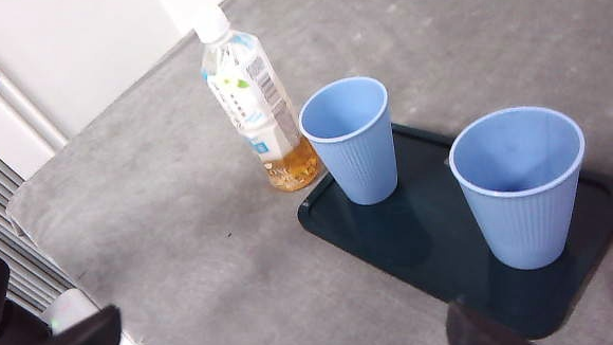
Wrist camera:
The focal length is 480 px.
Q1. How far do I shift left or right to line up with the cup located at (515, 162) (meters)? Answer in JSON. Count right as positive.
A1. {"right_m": 0.181}

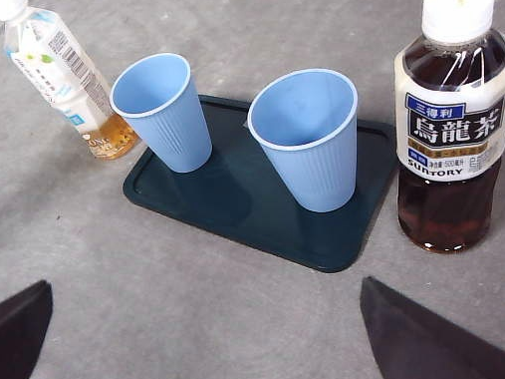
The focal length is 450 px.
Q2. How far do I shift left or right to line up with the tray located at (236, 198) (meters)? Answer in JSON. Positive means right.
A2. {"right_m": 0.030}

